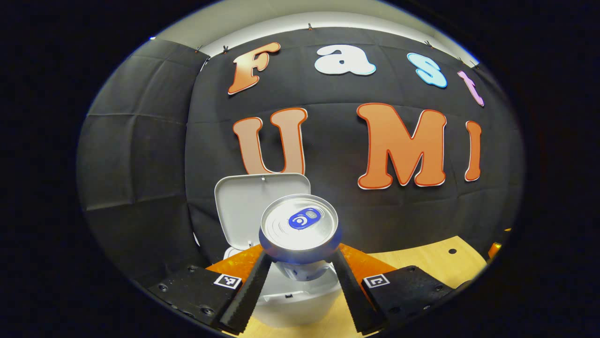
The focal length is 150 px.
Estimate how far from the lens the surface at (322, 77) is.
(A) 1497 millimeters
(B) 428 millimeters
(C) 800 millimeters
B

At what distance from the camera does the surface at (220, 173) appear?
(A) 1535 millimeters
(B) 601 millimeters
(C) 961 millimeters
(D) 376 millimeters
B

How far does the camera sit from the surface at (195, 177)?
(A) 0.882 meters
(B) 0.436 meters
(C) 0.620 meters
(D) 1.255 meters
C

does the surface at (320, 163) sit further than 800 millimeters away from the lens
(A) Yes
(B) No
B

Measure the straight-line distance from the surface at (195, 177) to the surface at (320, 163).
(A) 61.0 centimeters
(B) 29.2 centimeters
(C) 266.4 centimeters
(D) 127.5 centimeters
A

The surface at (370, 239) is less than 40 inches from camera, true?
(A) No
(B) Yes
B

